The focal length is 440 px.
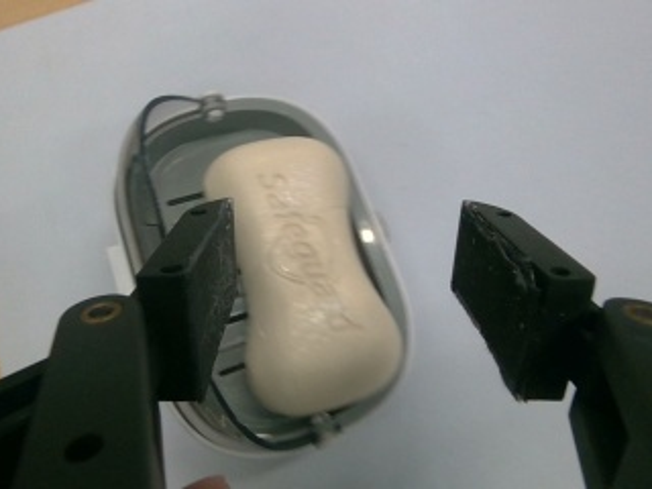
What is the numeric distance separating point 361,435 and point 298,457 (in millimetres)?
27

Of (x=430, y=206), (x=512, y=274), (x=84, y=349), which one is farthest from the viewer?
(x=430, y=206)

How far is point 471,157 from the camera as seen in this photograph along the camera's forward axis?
213 millimetres

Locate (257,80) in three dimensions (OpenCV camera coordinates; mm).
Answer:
(-33, -80, 214)

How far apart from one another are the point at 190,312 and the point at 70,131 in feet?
0.554

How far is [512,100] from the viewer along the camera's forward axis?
221 millimetres

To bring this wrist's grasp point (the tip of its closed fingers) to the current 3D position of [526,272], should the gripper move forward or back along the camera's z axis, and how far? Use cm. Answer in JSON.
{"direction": "back", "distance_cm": 2.6}

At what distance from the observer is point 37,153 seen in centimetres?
19.9

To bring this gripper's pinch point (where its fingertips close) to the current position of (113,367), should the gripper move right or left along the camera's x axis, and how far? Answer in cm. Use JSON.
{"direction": "left", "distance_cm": 3.3}

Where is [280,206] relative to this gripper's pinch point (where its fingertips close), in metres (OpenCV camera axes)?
(-0.018, -0.008, 0.034)

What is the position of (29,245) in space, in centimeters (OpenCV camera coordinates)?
(-12.9, 0.0, 19.0)

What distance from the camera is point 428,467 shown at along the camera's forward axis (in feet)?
0.592

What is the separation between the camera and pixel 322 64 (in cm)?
21.9

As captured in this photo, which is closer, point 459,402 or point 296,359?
point 296,359

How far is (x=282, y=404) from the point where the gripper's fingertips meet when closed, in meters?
0.060

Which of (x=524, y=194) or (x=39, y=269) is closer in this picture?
(x=39, y=269)

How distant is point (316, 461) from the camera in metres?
0.178

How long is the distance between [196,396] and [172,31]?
0.197m

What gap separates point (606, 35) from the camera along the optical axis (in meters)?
0.234

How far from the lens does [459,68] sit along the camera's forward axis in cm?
22.3

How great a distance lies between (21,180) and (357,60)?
0.549 feet

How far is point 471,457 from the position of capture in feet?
0.598

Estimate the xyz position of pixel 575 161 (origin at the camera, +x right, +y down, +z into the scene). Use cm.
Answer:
(12.1, -4.0, 21.6)

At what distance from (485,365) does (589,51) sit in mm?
172

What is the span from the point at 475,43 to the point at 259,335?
0.616ft

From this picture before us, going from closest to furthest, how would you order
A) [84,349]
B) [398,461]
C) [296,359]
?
1. [84,349]
2. [296,359]
3. [398,461]

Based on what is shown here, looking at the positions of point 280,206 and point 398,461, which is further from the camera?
point 398,461
